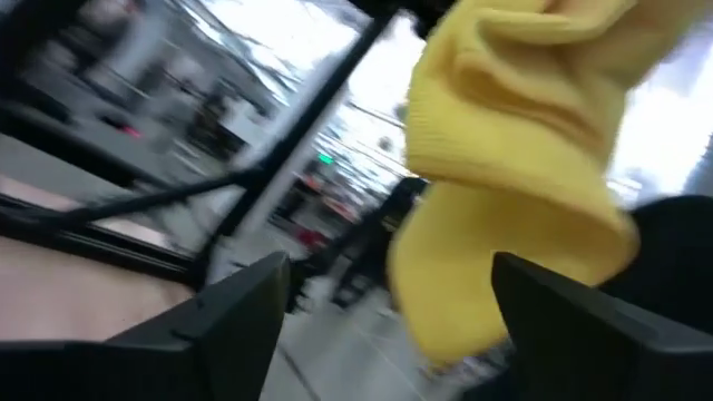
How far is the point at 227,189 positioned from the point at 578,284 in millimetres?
606

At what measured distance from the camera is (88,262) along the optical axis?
479mm

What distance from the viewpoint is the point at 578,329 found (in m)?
0.071

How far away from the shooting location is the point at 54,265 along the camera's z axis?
429 millimetres

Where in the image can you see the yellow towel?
[507, 167]

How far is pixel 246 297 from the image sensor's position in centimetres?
7.6

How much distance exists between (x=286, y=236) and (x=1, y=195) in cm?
387.1

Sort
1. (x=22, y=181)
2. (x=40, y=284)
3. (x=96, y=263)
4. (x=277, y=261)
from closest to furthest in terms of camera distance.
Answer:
(x=277, y=261) → (x=40, y=284) → (x=96, y=263) → (x=22, y=181)

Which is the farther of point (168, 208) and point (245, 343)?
point (168, 208)

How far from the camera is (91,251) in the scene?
0.489 m

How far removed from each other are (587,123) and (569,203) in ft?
0.160

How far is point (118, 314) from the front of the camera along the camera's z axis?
16.85 inches

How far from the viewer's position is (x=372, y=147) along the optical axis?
13.797 ft

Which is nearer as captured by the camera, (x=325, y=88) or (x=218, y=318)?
(x=218, y=318)

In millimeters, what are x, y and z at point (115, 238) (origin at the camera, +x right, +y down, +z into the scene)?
(-370, 53, 541)

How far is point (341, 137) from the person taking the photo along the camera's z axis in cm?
415.3

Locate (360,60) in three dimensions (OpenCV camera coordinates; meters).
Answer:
(0.001, -0.207, 0.521)

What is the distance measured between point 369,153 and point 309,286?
138.26 inches
